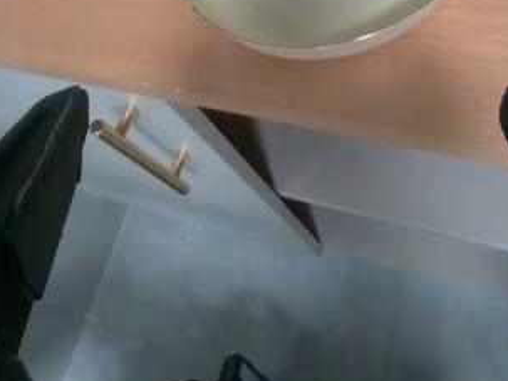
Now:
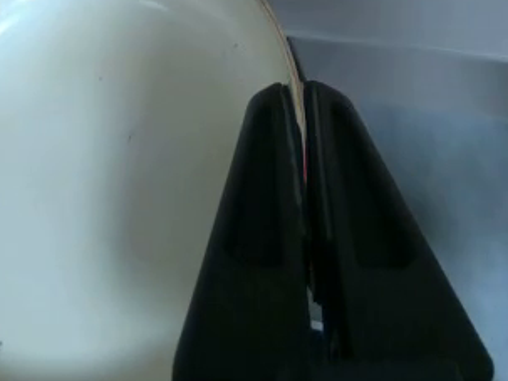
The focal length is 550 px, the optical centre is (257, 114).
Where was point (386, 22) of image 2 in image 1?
[416, 200]
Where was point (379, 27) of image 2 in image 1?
[409, 204]
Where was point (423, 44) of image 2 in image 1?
[452, 227]
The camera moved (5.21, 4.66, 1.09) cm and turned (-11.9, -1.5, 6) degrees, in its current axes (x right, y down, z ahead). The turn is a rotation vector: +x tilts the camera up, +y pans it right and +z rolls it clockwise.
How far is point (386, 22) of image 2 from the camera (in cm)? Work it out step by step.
Same point in image 1: (416, 200)
Lens distortion: small
Without the rotation = (416, 200) rotated by (11.9, 1.5, -6) degrees = (433, 68)
Disparity in x = 433 − 386 = 47 px
Pixels from centre = 433 − 257 = 176 px
Depth = (focal length × move right − pixels from centre × move ahead) / disparity = (550 × 5.21 − 176 × 1.09) / 47 = (2865.5 − 191.84) / 47 = 2673.66 / 47 = 56.9 cm
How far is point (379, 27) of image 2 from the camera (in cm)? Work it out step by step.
Same point in image 1: (409, 204)
Lens distortion: small
Without the rotation = (409, 204) rotated by (11.9, 1.5, -6) degrees = (426, 72)
Disparity in x = 426 − 379 = 47 px
Pixels from centre = 426 − 257 = 169 px
Depth = (focal length × move right − pixels from centre × move ahead) / disparity = (550 × 5.21 − 169 × 1.09) / 47 = (2865.5 − 184.21) / 47 = 2681.29 / 47 = 57.0 cm
